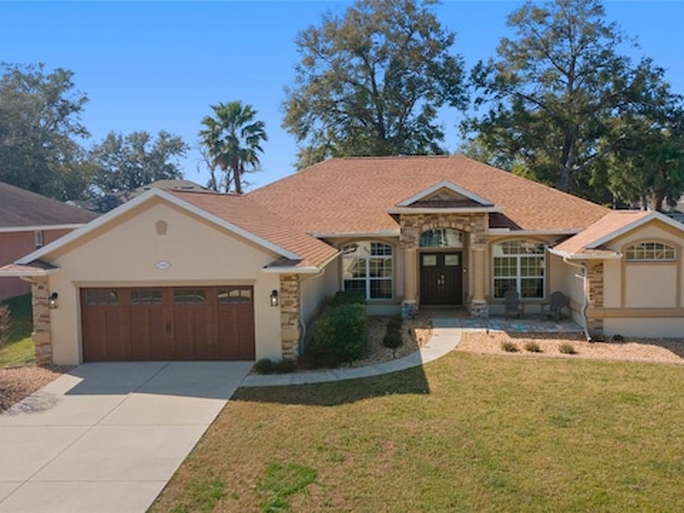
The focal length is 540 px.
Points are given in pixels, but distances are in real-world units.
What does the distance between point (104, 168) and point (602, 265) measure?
2407 inches

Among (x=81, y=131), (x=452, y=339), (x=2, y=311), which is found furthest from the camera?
(x=81, y=131)

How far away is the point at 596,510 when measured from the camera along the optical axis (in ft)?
22.0

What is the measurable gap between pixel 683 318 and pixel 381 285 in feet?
31.8

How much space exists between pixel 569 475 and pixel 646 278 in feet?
33.2

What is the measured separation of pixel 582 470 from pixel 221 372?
8.20 m

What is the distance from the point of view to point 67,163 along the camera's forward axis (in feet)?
161

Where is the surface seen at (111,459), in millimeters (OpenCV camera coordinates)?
(-3561, 3153, 8586)

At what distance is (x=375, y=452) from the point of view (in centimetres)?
846

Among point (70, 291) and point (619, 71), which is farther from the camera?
point (619, 71)

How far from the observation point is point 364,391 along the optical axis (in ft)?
37.3

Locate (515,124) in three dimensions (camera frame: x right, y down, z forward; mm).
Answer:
(12570, -9560, 38539)

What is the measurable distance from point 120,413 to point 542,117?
35.4 meters

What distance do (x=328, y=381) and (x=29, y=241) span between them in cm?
1901

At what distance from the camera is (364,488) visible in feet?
24.4

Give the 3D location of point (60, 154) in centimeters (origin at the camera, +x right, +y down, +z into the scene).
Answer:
(-2418, -878, 4789)

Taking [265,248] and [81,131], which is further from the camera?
[81,131]

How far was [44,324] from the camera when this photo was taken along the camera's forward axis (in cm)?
1386

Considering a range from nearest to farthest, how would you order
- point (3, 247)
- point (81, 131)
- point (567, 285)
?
point (567, 285)
point (3, 247)
point (81, 131)

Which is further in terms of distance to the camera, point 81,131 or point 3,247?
point 81,131

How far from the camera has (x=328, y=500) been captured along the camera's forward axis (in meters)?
7.14

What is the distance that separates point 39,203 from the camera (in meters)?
27.8

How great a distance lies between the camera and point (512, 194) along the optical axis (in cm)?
2087
